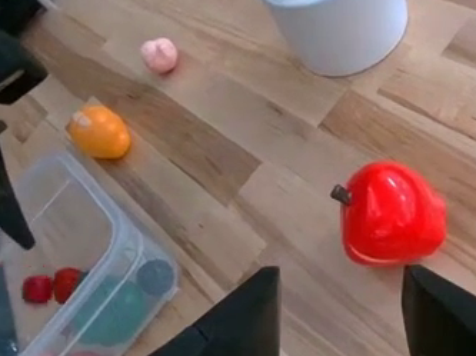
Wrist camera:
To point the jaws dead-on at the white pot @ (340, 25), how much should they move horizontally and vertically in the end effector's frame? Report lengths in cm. Right 1.4 cm and up 6.1 cm
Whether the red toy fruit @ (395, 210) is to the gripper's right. Yes
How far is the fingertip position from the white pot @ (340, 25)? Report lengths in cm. 24.1 cm
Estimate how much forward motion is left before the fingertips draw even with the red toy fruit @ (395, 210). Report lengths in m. 0.129 m
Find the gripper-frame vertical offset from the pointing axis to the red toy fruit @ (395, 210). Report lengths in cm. Down 3.1 cm
